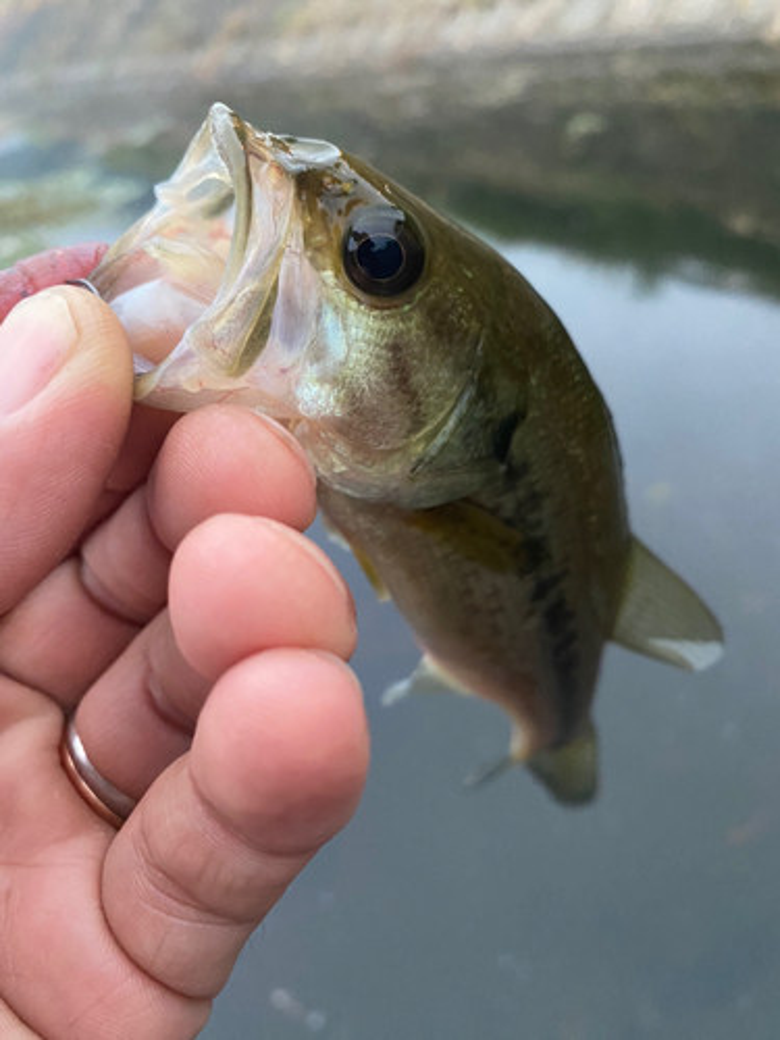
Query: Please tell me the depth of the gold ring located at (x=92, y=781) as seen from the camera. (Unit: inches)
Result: About 5.9 inches.
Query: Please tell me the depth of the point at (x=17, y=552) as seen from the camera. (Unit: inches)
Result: About 5.3 inches.
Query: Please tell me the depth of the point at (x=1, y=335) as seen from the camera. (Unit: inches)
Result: About 4.8 inches.
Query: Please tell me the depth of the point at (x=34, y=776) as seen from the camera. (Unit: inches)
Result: About 5.6 inches.
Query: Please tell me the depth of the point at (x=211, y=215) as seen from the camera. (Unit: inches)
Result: About 5.3 inches.
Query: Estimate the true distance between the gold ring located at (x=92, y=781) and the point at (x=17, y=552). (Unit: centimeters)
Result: About 4.2 centimeters.
